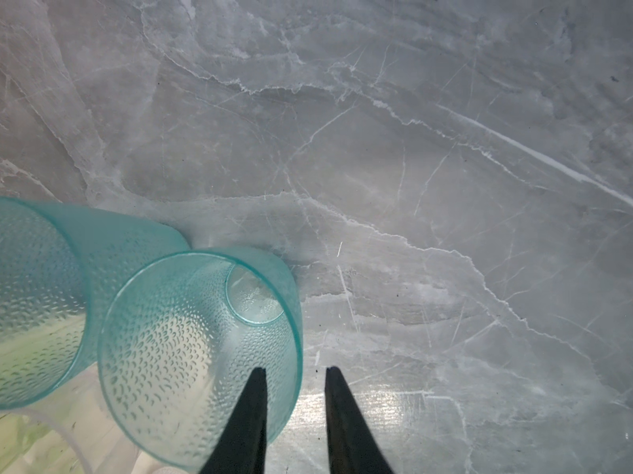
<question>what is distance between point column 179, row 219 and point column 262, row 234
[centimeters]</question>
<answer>6.8cm</answer>
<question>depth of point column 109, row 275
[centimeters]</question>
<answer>10.7cm</answer>
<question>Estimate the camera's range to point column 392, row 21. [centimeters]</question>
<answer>20.6cm</answer>
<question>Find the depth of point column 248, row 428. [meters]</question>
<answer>0.068m</answer>
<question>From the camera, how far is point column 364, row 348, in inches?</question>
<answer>8.5in</answer>
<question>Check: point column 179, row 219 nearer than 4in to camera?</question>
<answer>no</answer>
